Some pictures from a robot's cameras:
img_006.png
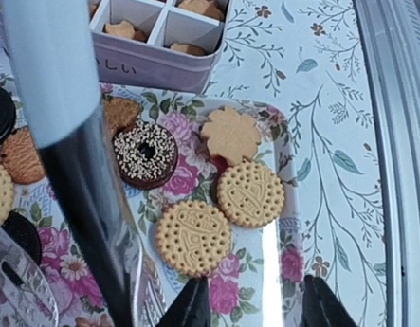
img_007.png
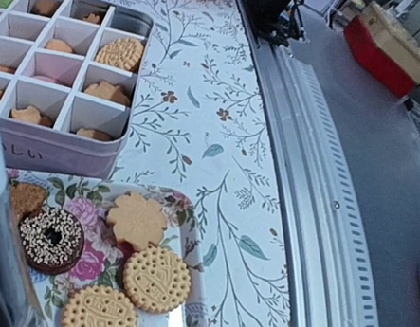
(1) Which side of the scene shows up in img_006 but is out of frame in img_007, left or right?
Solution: left
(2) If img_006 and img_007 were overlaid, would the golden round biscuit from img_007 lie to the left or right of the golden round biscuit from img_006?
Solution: left
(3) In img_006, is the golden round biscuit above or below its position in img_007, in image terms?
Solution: above
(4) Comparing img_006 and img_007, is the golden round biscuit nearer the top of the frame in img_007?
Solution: no
